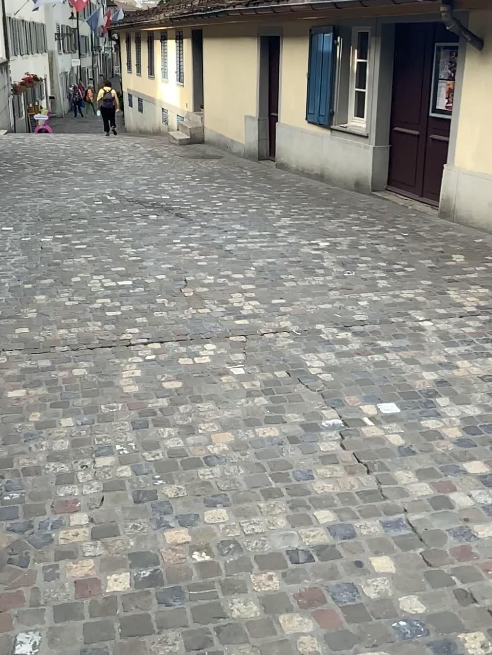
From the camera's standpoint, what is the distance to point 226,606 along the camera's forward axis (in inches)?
99.3

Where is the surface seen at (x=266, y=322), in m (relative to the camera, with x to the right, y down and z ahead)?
(0.13, -0.03, 4.94)

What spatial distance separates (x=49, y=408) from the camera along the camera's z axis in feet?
12.4

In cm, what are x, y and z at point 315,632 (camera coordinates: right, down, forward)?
(21, 91, 242)

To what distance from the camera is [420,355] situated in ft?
14.8

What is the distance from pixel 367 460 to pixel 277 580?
2.93 ft

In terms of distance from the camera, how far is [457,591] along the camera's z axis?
8.58 ft

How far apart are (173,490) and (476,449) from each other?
1346 mm

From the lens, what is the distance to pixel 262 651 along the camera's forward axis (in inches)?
92.1

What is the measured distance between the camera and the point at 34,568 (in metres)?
2.67

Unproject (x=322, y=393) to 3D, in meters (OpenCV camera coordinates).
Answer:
(0.39, 0.33, 4.00)

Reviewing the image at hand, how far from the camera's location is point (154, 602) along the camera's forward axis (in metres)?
2.53

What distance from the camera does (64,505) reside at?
303 cm

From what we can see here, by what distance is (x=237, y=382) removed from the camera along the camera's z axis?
13.4 feet
